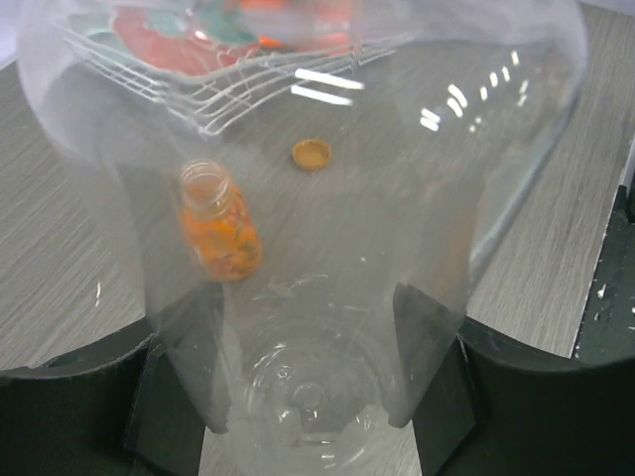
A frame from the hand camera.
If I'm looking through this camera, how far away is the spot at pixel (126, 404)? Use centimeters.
7.0 centimetres.
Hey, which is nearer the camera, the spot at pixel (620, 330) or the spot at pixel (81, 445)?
The spot at pixel (81, 445).
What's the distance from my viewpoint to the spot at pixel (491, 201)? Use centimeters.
39.7 centimetres.
